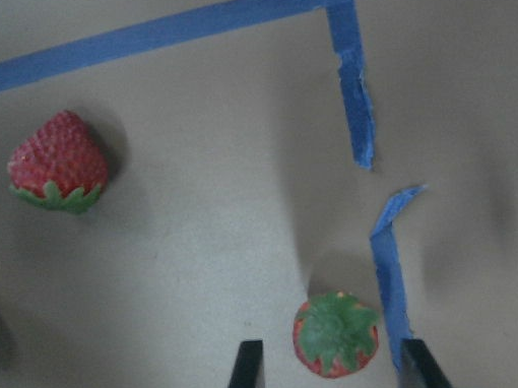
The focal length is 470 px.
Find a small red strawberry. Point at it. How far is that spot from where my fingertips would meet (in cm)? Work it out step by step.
Where the fingertips would meet: pixel (331, 367), depth ≈ 16.0 cm
Small red strawberry: pixel (58, 168), depth ≈ 15.8 cm
Forward = object depth - fingertip depth = 15.8 - 16.0 = -0.2 cm
Right of the fingertips ≈ -9.2 cm
Down from the fingertips ≈ -6.8 cm
Total distance = √(forward² + right² + down²) = √((-0.2)² + (-9.2)² + (-6.8)²) = 11.4 cm
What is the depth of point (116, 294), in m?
0.196
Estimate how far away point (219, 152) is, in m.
0.177
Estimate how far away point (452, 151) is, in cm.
16.9
